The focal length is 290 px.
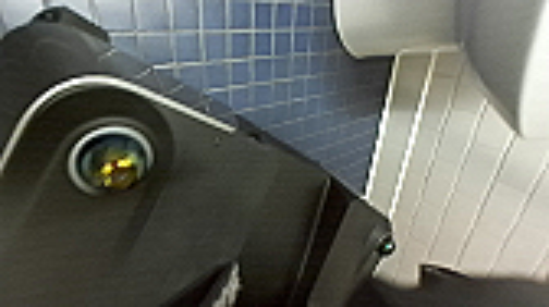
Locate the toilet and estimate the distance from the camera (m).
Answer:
(508, 57), 0.382 m

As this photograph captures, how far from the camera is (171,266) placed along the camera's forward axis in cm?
27.5

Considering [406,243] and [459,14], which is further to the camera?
[406,243]

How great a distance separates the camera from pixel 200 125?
0.258 metres

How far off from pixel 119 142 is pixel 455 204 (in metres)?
0.843

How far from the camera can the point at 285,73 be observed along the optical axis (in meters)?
0.640

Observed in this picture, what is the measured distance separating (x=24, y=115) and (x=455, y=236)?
3.014 ft

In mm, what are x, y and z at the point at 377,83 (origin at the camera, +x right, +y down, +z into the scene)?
(312, -229, 853)

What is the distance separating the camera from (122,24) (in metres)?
0.427

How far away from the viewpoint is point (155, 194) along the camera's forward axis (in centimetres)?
24.4

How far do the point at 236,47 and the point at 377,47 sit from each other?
12.81 inches

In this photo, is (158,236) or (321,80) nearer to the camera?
(158,236)

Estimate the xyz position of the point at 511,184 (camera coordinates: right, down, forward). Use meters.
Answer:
(0.564, 0.053, 0.681)

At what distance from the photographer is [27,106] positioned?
0.599ft

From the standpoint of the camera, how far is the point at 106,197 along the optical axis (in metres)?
0.217

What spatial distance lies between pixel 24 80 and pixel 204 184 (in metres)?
0.153

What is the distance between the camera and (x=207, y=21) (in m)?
0.499

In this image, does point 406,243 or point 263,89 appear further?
point 406,243
